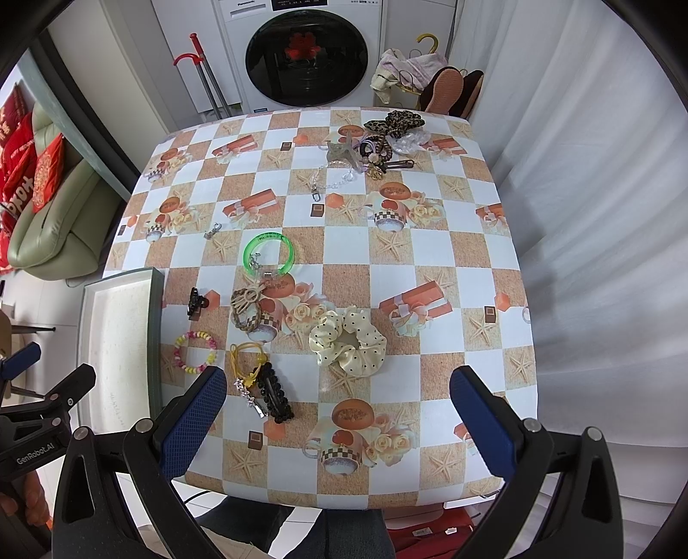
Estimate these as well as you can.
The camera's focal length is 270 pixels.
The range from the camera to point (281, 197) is 16.5 inches.
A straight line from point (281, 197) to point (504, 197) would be 22.5 inches long.
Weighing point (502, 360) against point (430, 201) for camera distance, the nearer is point (502, 360).
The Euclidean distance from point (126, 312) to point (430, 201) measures 22.2 inches.
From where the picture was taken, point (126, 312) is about 14.1 inches away.
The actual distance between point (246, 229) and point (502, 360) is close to 17.4 inches.
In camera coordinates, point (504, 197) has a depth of 22.6 inches.
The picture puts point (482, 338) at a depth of 13.2 inches.
